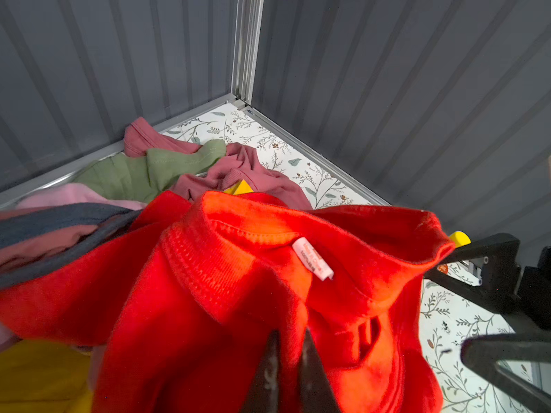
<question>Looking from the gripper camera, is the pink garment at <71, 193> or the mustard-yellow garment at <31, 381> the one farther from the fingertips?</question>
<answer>the pink garment</answer>
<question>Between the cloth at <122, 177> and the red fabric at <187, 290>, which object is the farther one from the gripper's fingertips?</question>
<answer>the cloth</answer>
